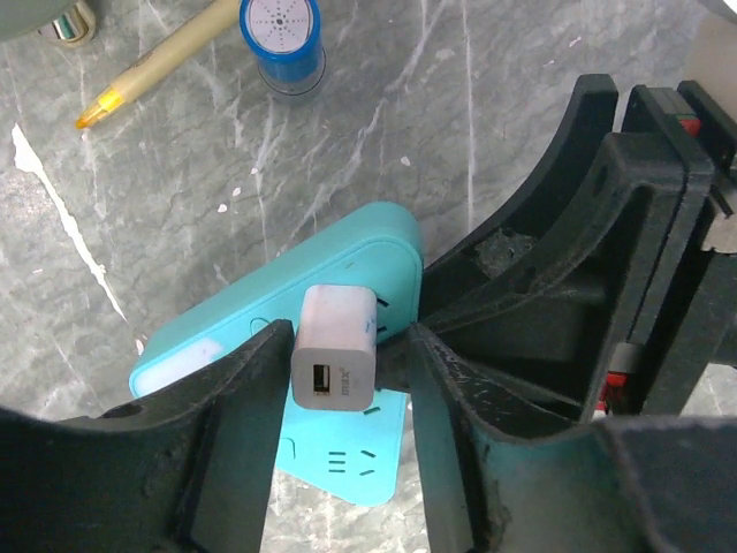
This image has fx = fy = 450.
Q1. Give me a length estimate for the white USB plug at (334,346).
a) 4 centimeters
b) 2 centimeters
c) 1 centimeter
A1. a

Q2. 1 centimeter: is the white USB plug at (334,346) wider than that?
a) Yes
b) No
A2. a

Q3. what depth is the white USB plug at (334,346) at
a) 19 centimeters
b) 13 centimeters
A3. b

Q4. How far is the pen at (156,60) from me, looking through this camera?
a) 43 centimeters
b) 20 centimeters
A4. b

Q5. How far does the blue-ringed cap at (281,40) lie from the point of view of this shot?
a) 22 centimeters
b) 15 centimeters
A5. b

